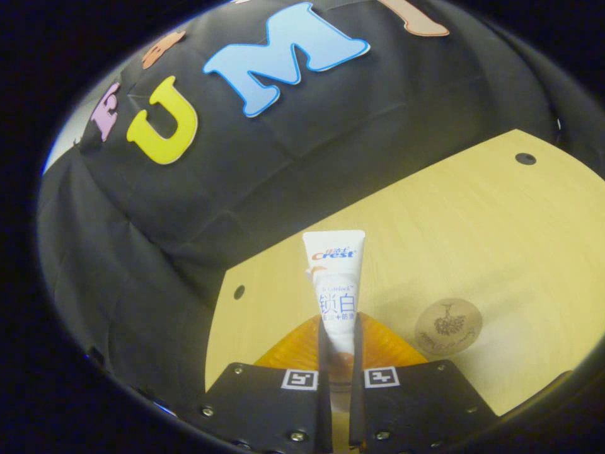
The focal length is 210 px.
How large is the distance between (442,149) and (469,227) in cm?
28.0

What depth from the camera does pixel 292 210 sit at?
57.4 cm

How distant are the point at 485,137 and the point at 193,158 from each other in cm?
79.9

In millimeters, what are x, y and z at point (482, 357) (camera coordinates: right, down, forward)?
(197, 162, 117)

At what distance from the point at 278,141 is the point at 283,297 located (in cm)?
39.6

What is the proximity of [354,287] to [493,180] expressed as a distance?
0.400 metres

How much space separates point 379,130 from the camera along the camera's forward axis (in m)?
0.404

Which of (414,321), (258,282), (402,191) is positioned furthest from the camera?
(258,282)

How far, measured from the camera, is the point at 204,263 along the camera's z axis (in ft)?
2.554

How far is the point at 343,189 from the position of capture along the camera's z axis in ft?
1.691

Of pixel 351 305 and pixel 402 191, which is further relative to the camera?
pixel 402 191

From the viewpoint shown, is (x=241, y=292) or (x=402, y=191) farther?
(x=241, y=292)

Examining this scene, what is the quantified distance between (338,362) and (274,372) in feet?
0.216

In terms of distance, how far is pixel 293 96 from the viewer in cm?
37.7

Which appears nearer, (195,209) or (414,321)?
(414,321)

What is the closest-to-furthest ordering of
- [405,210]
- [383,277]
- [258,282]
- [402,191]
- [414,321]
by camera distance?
[414,321]
[383,277]
[405,210]
[402,191]
[258,282]

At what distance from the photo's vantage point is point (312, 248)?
14.3 cm

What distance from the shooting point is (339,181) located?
50.3 centimetres

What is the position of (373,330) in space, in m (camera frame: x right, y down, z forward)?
(0.042, 0.071, 0.106)

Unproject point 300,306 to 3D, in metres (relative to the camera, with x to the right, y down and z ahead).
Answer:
(-0.007, 0.165, 0.358)

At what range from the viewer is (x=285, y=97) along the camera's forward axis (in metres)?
0.380

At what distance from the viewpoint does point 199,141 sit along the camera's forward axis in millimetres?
465

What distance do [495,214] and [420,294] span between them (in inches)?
8.08
